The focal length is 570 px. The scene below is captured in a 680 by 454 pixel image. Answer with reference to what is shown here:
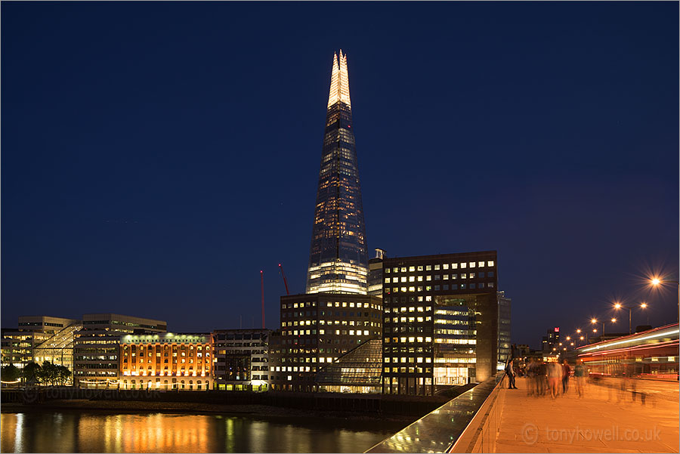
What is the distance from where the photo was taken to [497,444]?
12.4 m

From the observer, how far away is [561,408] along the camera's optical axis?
21344 mm

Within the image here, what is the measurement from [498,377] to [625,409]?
1501cm

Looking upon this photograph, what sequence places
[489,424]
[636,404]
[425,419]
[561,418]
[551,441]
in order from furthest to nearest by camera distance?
[636,404] > [561,418] > [551,441] > [489,424] > [425,419]

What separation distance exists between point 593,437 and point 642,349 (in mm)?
25978

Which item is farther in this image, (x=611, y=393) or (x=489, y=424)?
(x=611, y=393)

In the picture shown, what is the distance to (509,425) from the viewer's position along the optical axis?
51.4ft

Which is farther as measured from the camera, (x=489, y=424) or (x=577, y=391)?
(x=577, y=391)

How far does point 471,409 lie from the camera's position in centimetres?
1176

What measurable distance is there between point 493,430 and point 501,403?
26.9 ft

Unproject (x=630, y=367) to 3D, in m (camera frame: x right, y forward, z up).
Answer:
(18.86, 36.94, -9.12)

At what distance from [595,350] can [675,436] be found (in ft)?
147

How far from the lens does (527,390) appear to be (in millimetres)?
30266

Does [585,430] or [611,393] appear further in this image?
[611,393]

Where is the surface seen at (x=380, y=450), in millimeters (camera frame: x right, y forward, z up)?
(451, 6344, -2494)

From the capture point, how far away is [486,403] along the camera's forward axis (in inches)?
561

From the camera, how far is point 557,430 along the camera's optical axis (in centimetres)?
1509

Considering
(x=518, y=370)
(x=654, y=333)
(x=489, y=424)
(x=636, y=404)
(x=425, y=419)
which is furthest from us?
(x=518, y=370)

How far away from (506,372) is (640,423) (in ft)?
52.3

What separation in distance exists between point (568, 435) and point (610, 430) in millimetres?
1930

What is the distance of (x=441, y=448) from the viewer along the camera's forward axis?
23.2 feet

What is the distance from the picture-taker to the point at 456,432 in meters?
8.45

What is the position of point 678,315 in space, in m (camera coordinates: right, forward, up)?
(22.50, 37.78, -5.87)
